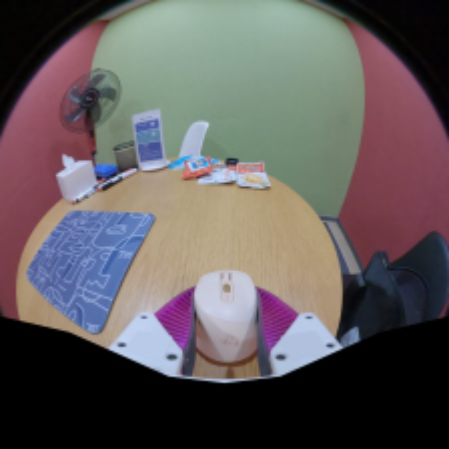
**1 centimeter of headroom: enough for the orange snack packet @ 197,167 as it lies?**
no

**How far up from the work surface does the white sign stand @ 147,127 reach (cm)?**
18

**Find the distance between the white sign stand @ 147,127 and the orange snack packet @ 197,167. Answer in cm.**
22

